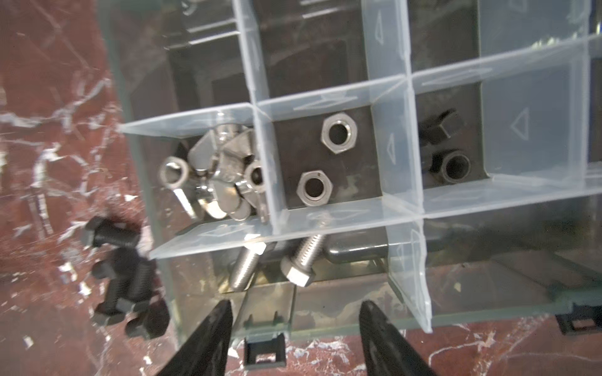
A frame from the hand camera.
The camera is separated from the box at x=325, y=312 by 14.4 cm.
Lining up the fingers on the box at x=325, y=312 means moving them 2.0 cm to the right and 4.7 cm down.
